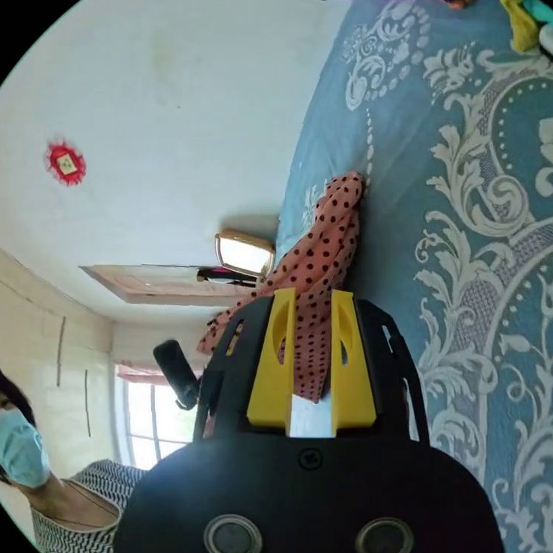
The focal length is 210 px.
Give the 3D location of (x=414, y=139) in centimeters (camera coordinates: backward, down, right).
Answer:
(-15.5, -14.3, 13.0)

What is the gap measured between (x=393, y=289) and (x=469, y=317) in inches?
3.77

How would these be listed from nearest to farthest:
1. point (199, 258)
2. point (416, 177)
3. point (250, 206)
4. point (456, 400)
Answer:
1. point (456, 400)
2. point (416, 177)
3. point (250, 206)
4. point (199, 258)

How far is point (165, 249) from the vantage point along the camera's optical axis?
1538mm

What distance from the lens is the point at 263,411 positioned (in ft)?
0.193

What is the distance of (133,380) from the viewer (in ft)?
10.811

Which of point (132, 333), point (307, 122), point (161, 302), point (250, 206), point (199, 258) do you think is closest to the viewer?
point (307, 122)

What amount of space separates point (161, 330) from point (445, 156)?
4.477 meters

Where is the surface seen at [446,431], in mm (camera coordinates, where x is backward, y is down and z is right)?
(-95, 117, 126)

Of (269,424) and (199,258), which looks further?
(199,258)

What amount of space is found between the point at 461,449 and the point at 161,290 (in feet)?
9.775

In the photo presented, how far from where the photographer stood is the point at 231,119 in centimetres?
66.0

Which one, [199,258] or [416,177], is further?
[199,258]

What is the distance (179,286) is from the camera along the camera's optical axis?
2.424 m

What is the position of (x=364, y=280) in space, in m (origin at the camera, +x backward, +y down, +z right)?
(-0.262, 0.003, 0.116)

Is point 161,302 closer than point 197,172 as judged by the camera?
No

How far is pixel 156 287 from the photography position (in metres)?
2.436

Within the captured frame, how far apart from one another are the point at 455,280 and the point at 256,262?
4.759ft

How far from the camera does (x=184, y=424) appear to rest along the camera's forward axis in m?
3.344

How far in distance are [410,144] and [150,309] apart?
363.6 cm

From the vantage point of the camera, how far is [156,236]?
54.07 inches

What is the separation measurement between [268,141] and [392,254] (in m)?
0.777

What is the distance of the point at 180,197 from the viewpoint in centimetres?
105.8
